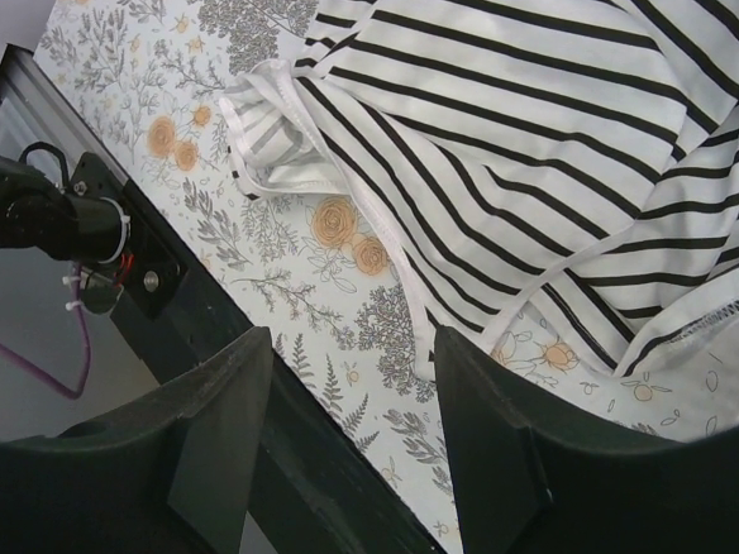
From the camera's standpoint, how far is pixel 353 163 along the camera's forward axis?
312mm

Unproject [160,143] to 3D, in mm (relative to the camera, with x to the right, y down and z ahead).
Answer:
(-201, -128, 470)

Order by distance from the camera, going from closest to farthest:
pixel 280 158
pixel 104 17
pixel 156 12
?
1. pixel 280 158
2. pixel 156 12
3. pixel 104 17

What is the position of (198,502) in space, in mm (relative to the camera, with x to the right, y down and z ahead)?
(-28, 37, 81)

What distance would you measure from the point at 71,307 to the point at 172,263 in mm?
167

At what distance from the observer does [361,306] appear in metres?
0.37

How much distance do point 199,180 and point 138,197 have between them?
8.7 cm

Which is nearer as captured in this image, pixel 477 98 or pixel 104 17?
pixel 477 98

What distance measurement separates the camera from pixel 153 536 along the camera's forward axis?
66 millimetres

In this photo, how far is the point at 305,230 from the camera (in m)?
0.39

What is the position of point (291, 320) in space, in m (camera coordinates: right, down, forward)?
(-0.062, 0.035, 0.397)

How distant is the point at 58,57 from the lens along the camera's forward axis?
1.808ft

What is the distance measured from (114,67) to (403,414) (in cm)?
45.2

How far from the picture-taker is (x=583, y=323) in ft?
0.97

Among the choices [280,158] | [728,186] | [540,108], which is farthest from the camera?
[280,158]

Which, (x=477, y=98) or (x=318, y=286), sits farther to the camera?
(x=318, y=286)

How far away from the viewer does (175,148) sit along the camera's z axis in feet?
1.51

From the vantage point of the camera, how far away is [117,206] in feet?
1.56

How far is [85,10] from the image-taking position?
0.53 m

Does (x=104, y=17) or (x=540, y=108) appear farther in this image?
(x=104, y=17)

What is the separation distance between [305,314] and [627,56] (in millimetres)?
268

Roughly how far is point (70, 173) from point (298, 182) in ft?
1.14

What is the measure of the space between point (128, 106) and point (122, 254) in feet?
0.49
